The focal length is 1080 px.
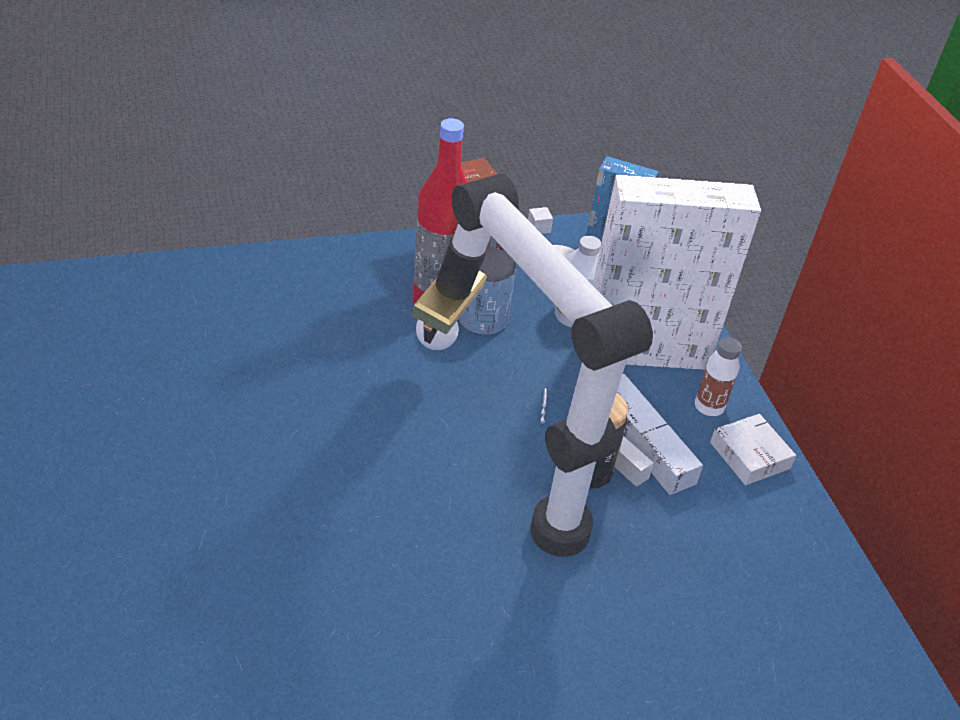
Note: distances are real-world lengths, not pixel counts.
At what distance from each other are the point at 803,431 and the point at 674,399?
725mm

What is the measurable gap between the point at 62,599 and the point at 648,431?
0.73 m

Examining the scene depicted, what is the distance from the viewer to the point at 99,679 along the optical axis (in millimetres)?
1136

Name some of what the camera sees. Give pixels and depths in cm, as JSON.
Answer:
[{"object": "box", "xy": [752, 449], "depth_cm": 141.9}]

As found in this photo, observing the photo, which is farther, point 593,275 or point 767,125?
point 767,125

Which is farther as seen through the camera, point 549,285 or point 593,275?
point 593,275

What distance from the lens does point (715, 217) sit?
137.4 centimetres

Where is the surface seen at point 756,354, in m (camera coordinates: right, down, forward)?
(0.746, -0.015, 2.924)

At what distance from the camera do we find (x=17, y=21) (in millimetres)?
3838

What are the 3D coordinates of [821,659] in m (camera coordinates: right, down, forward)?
(0.388, 0.341, 1.233)

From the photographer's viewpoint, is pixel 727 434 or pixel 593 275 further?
pixel 593 275

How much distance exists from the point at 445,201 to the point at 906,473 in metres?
0.94

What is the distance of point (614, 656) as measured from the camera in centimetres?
121.2

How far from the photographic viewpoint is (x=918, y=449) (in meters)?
1.79

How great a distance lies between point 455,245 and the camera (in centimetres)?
132.7

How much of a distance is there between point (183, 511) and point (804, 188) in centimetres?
273.7

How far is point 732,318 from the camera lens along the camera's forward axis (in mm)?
3023

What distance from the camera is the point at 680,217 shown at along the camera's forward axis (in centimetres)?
137.3
